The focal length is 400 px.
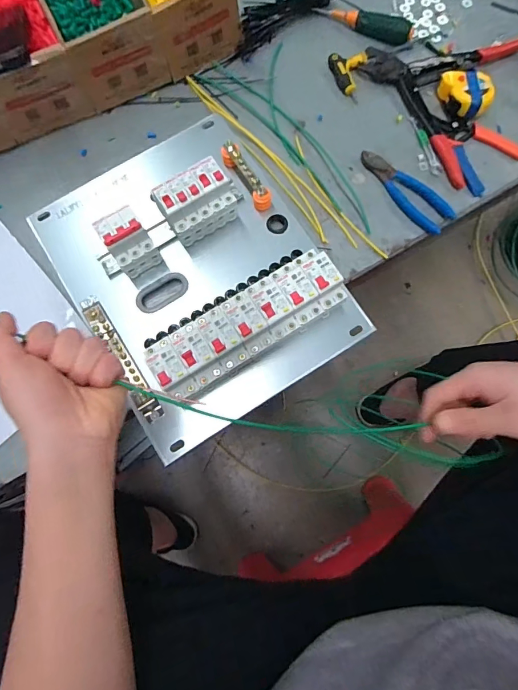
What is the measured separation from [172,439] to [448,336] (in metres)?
0.796

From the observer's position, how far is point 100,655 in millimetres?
299

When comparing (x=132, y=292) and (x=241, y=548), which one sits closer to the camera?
(x=132, y=292)

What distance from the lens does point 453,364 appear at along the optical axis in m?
0.770

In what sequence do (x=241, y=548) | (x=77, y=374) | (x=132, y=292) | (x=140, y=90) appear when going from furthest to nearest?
(x=241, y=548) > (x=140, y=90) > (x=132, y=292) > (x=77, y=374)

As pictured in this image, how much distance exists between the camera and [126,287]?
55.2 cm

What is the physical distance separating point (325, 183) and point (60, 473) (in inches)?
20.18

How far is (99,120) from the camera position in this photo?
24.93 inches

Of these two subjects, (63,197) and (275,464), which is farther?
(275,464)

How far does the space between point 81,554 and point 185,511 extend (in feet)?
1.979

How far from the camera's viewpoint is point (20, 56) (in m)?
0.517

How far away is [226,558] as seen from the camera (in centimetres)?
86.3

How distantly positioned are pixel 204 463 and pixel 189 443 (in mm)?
421

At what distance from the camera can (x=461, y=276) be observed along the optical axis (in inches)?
41.51

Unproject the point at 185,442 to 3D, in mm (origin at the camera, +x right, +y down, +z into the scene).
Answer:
(-92, 121, 505)

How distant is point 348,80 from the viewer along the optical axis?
0.638 m

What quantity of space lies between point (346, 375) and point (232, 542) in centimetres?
45.4

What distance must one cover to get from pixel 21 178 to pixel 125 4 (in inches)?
12.50

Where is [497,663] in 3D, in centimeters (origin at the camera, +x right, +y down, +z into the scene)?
(21.8, 29.2, 37.0)

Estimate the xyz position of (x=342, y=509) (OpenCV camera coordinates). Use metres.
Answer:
(0.185, 0.368, 0.903)

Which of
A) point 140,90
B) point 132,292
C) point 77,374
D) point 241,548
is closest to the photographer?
point 77,374

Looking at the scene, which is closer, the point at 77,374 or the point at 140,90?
the point at 77,374

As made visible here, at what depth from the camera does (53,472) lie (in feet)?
0.962
